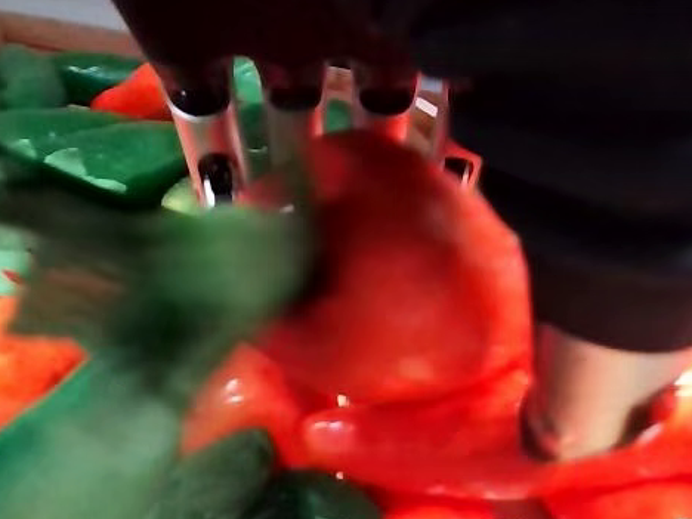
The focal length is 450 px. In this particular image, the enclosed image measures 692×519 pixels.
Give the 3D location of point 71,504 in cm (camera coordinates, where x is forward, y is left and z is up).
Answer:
(8.8, 5.6, -5.0)

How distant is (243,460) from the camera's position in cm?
11.5

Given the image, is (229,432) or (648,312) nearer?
(648,312)

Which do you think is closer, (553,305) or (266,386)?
(553,305)

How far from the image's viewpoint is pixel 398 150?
0.112 meters

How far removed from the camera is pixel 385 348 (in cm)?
10.3

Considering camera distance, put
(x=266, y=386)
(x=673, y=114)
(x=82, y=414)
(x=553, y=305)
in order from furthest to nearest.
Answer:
(x=266, y=386) > (x=82, y=414) > (x=553, y=305) > (x=673, y=114)

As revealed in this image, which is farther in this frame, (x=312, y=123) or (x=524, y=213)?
(x=312, y=123)

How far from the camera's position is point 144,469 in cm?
9.8

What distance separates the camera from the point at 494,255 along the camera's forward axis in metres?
0.101

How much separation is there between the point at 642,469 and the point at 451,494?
5.6 cm

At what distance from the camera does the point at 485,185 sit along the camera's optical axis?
0.069 m

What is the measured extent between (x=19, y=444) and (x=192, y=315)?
1.74 inches

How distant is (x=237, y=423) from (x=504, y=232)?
0.090 metres

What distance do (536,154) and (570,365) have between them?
1.49 inches

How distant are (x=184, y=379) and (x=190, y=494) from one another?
0.029 meters

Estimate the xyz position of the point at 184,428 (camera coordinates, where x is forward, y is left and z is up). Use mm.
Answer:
(118, 44, -46)

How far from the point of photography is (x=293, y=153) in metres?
0.135

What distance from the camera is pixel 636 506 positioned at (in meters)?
0.123

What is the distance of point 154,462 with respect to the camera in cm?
10.0

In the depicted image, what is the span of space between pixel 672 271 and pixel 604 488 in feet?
0.357

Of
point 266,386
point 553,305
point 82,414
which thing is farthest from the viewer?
point 266,386

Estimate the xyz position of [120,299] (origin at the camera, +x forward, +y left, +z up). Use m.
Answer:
(0.121, 0.061, -0.011)
